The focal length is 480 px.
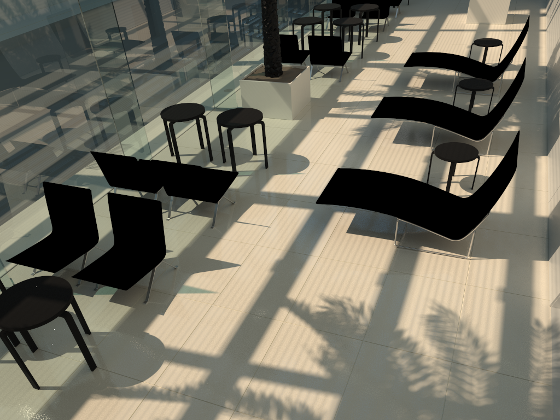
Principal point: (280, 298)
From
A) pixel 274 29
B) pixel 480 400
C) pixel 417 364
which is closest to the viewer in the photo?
pixel 480 400

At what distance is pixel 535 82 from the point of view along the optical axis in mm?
9336

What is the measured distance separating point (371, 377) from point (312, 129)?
18.0 ft

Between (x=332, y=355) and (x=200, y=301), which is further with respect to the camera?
(x=200, y=301)

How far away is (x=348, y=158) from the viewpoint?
743 centimetres

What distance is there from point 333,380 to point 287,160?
439 centimetres

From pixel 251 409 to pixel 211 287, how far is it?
1.72 metres

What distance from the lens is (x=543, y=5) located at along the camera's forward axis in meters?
13.9

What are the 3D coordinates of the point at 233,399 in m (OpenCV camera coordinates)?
(-0.41, 0.88, 4.16)

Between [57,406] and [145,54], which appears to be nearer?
[57,406]

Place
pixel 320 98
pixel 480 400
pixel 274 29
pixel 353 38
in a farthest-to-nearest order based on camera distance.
pixel 353 38, pixel 320 98, pixel 274 29, pixel 480 400

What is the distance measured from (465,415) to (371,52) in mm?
10329

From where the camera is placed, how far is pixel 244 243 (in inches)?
232

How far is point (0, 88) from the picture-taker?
205 inches

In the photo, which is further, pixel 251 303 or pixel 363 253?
pixel 363 253

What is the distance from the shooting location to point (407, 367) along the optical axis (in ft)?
14.1

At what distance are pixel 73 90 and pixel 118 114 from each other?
76 centimetres

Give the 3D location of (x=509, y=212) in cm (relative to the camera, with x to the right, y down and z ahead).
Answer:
(291, -109, 605)

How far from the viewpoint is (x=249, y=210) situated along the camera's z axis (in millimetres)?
6478

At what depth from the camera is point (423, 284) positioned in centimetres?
512

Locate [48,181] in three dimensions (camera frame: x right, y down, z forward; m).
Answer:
(-2.93, -1.48, 6.06)

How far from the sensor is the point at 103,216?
6.59 metres

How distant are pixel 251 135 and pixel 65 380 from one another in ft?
15.7
